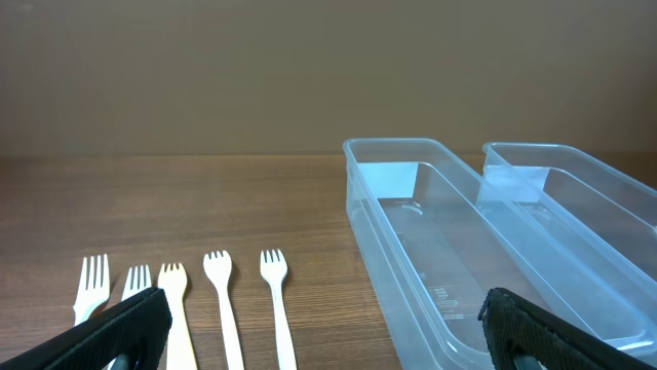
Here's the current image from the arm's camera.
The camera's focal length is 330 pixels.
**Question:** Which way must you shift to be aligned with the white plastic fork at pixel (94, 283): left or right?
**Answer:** left

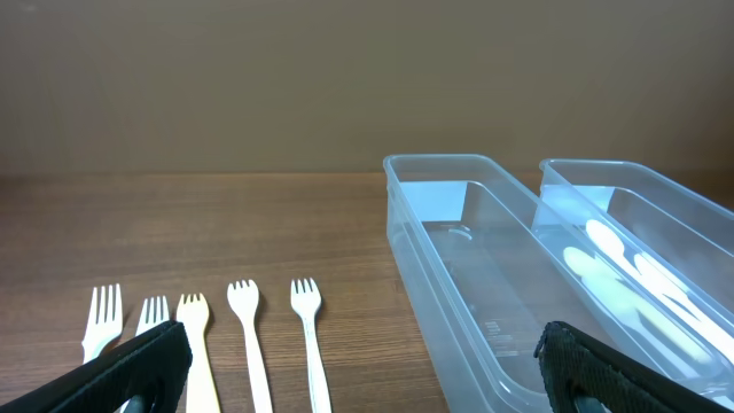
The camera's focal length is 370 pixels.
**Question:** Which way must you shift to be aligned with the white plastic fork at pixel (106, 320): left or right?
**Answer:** left

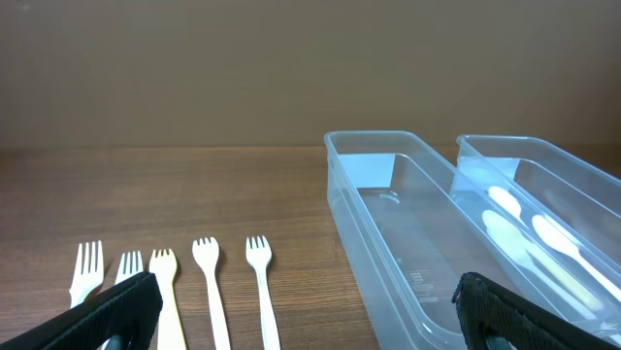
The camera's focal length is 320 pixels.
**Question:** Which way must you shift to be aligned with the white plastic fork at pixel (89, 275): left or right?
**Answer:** left

